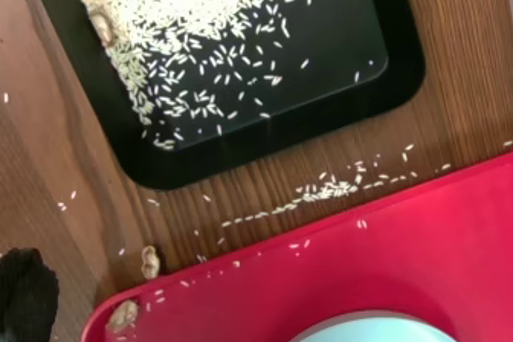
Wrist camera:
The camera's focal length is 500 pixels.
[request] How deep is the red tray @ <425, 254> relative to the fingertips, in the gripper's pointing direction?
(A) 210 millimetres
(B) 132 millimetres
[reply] A
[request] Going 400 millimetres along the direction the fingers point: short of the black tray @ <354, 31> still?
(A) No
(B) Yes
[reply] A
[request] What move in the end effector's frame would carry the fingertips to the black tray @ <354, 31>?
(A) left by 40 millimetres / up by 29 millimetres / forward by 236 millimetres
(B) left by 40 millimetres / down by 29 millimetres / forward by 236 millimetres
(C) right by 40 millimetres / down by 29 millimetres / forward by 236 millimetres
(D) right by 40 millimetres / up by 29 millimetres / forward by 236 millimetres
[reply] C
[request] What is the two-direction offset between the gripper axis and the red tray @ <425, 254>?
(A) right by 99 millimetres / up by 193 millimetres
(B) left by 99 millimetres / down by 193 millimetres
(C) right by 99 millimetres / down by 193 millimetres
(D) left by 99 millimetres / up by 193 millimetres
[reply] C
